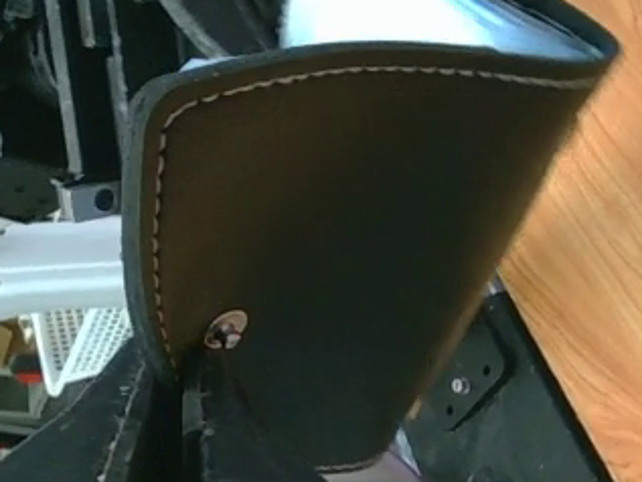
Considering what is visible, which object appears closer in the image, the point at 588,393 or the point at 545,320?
the point at 588,393

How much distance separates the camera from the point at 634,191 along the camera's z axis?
47.4cm

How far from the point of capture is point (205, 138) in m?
0.110

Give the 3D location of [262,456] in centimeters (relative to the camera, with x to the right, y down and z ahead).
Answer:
(-0.6, 2.3, 9.2)

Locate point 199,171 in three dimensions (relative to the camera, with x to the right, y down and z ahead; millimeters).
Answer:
(-16, -9, 113)

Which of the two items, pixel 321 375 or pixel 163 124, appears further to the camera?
pixel 321 375

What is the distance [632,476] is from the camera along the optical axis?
444 millimetres

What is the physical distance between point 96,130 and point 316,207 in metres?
0.116

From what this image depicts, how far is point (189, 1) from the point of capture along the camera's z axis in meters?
0.194

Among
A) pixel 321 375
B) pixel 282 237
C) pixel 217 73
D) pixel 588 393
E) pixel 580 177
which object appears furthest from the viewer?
pixel 580 177

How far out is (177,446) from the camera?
0.392ft

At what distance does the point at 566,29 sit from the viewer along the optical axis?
0.457 ft

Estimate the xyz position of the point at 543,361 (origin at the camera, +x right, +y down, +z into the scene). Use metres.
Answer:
(0.125, 0.069, 0.515)

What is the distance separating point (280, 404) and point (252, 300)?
2.7 centimetres

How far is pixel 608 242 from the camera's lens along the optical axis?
0.482m

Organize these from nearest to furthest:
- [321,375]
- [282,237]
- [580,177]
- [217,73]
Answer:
1. [217,73]
2. [282,237]
3. [321,375]
4. [580,177]

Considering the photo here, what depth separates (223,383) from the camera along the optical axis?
0.116 meters

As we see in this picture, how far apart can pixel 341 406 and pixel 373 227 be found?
41mm

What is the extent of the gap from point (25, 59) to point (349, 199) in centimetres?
21.2

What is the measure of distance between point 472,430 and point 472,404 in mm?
17

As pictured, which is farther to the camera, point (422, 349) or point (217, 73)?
point (422, 349)

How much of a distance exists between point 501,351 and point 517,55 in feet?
1.364

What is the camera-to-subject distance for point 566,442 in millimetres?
483
